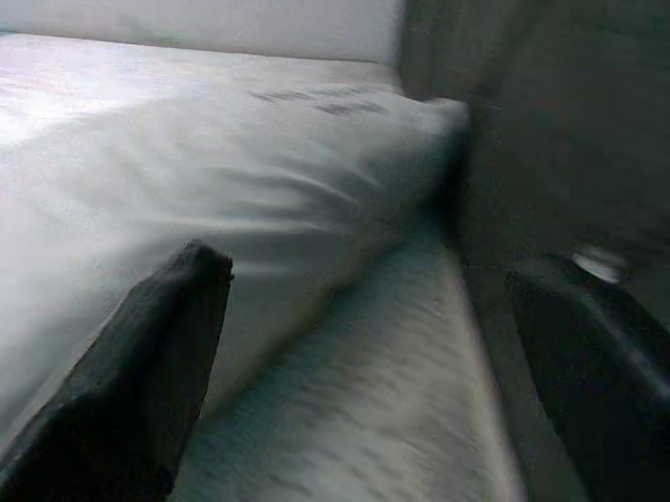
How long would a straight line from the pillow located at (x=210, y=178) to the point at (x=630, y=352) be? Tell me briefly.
Estimated: 10.7 inches.

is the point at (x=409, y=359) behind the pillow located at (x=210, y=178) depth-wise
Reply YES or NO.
YES

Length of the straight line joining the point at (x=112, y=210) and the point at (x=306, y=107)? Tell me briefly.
8.5 inches

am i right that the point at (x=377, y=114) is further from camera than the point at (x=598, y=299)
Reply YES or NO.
YES

